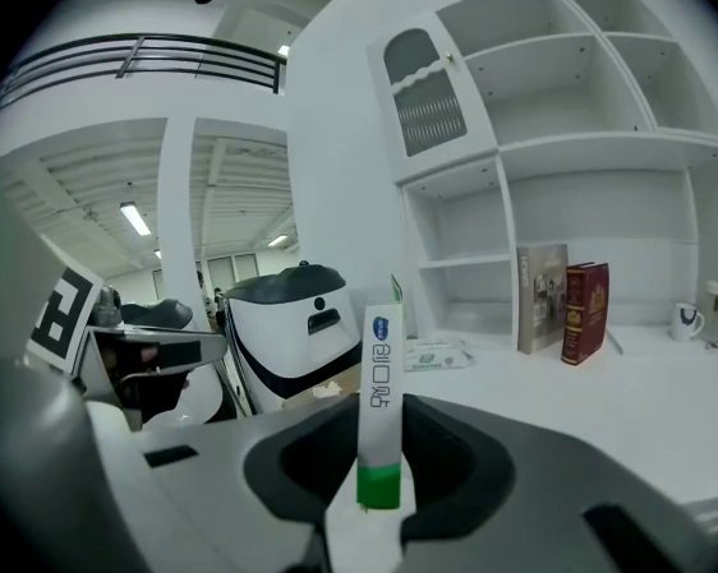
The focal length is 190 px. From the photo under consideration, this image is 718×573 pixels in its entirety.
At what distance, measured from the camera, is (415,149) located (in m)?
0.469

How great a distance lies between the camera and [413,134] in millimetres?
464

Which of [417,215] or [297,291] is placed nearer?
[417,215]

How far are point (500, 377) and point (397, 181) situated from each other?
582mm

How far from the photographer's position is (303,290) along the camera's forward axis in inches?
29.60

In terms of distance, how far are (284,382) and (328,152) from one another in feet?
4.374

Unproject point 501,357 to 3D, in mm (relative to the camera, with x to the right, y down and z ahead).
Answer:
(355, 178, 388)

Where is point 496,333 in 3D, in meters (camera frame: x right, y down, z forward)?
(0.431, 0.146, 0.507)

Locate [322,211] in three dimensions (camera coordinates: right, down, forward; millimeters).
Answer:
(-255, -519, 1294)

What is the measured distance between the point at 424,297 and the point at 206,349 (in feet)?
1.818

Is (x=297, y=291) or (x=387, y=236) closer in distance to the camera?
(x=297, y=291)

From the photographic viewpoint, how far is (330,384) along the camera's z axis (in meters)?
0.559

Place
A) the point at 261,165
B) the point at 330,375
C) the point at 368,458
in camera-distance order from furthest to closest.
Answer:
the point at 261,165, the point at 330,375, the point at 368,458

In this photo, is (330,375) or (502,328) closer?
(502,328)

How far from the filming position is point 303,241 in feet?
5.114

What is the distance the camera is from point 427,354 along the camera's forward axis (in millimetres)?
419

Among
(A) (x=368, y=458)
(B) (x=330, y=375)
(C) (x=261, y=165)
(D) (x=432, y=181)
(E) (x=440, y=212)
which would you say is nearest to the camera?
(A) (x=368, y=458)

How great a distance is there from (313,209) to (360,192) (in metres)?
0.503

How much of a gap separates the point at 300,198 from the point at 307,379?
1.352 meters

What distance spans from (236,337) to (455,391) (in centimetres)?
83.2

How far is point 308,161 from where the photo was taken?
1.331 m

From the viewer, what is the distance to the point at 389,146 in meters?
0.525

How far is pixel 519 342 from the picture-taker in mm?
382
